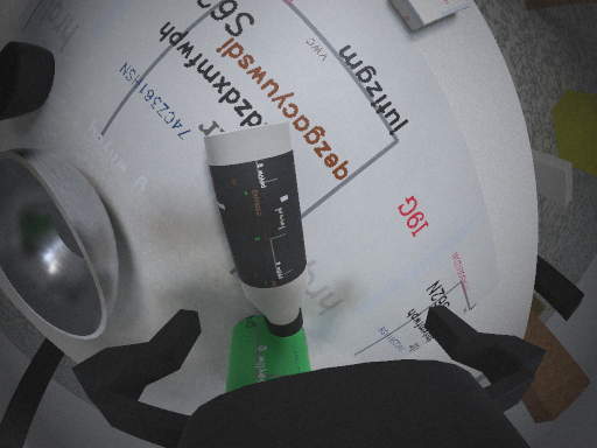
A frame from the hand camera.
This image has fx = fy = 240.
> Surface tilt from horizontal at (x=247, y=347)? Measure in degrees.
90°
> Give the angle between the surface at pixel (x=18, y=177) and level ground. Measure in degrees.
62°
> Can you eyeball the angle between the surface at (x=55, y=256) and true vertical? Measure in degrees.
44°
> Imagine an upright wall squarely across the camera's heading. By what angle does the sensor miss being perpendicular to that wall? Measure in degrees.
26°
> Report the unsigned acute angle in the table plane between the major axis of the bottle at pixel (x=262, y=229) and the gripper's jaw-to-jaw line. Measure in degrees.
83°
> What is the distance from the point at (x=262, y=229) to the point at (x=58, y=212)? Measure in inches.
8 inches
